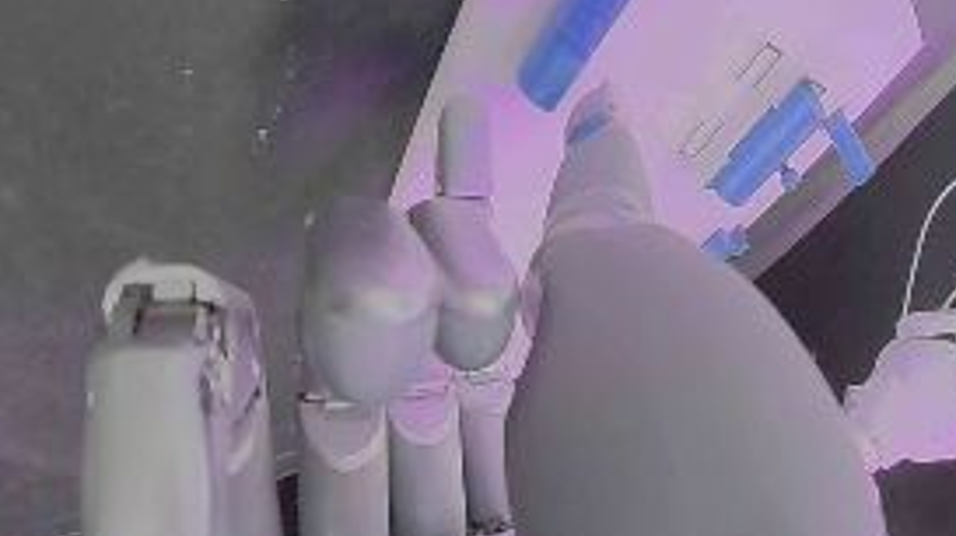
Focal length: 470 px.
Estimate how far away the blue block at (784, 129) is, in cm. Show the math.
True size ≈ 6.0 cm
Edge pixels: (726, 198), (817, 92)
Apparent size = √((817 - 726)² + (198 - 92)²) = 140 px
Distance from the camera = focal length · true size / apparent size = 470 · 6.0 / 140 = 20.1 cm
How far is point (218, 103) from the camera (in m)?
0.096
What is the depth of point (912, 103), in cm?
44.8
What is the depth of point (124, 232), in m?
0.103
